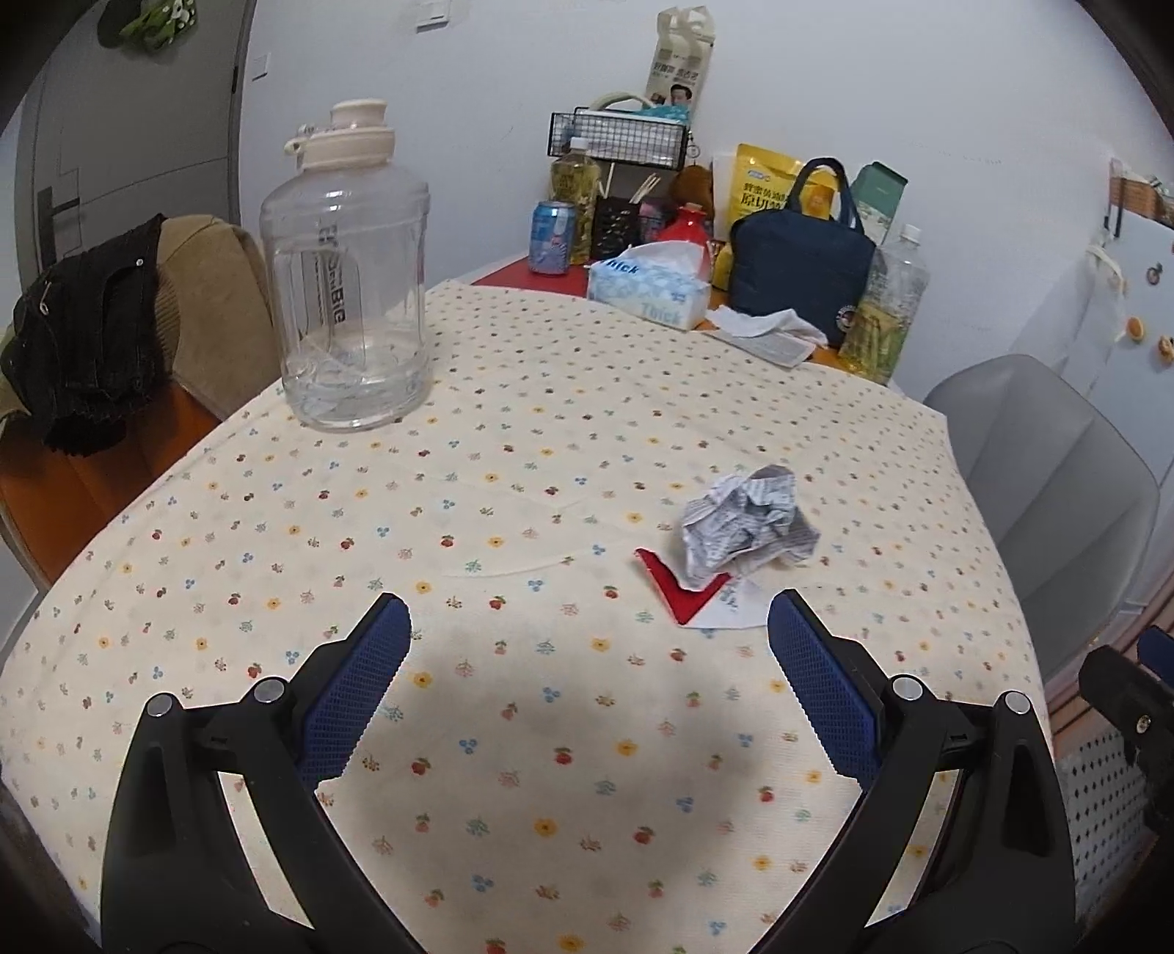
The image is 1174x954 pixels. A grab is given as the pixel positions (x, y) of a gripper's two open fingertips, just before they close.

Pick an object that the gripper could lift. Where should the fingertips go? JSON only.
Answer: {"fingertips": [[693, 467], [802, 572]]}

